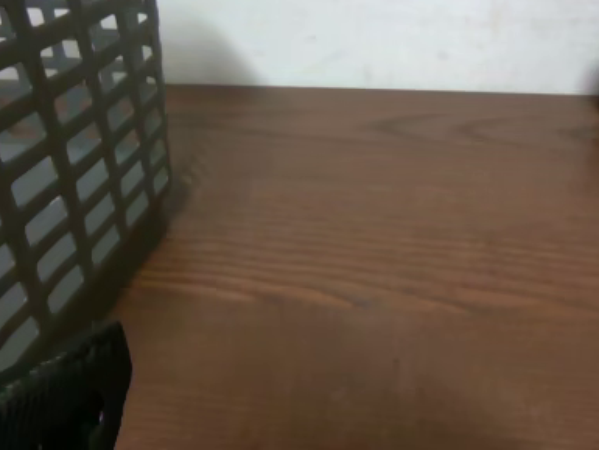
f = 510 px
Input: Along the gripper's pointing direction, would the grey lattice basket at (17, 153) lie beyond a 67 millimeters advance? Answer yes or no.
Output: Yes
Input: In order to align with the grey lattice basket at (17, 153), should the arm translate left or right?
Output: Left
